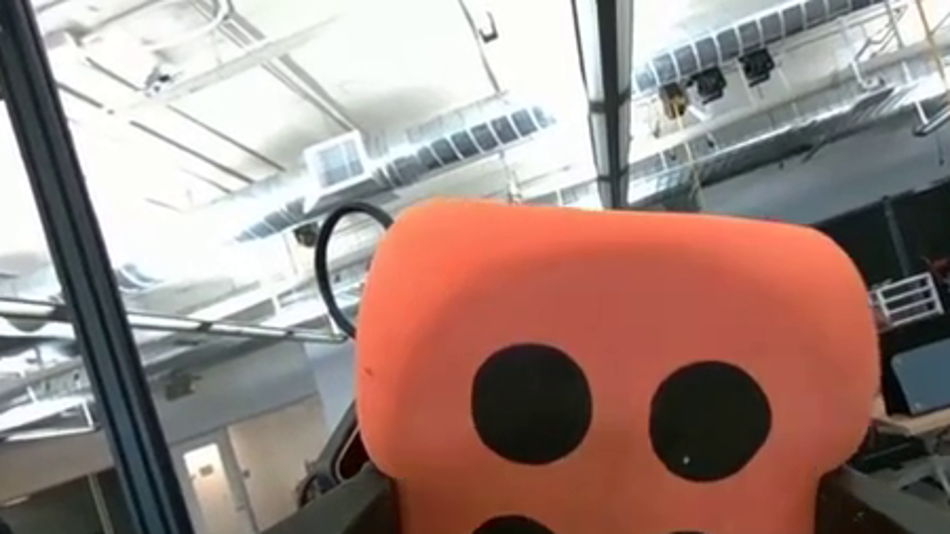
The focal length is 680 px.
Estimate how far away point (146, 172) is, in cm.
342.9
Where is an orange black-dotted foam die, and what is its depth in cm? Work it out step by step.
Location: (617, 357)
Endpoints: (370, 451), (817, 477)
Apparent span = sqrt((817 - 370)^2 + (477 - 451)^2) = 448 px
Real span ≈ 6.6 cm
Depth = focal length * real span / apparent span = 680 * 6.6 / 448 = 10.0 cm
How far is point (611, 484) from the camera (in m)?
0.100
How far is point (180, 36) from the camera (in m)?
2.559
